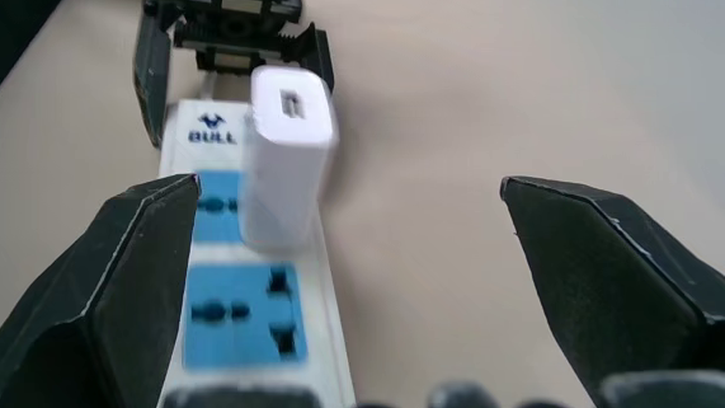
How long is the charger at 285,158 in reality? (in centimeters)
6.0

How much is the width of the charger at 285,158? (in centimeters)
2.7

